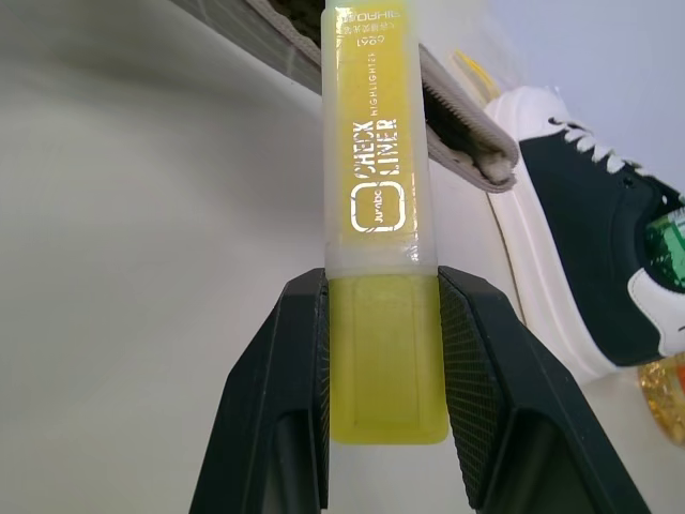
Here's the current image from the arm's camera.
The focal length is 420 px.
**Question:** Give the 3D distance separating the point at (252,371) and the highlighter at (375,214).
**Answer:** Going straight from the point at (252,371) to the highlighter at (375,214) covers 45 mm.

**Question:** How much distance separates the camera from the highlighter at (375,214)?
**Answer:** Along the camera's viewing axis, the highlighter at (375,214) is 93 mm out.

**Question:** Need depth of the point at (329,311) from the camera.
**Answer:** The range from the camera to the point at (329,311) is 89 mm.

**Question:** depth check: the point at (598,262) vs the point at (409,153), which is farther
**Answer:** Checking the point at (598,262) against the point at (409,153), the farther from the camera turns out to be the point at (598,262).

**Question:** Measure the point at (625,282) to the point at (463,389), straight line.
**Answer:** The 3D distance between the point at (625,282) and the point at (463,389) comes to 266 mm.

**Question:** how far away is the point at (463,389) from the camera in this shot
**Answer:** Judging by eye, the point at (463,389) is 71 mm from the camera.

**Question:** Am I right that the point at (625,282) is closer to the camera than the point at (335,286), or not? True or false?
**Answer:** False

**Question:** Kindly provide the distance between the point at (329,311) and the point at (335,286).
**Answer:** The distance separating the point at (329,311) and the point at (335,286) is roughly 5 mm.

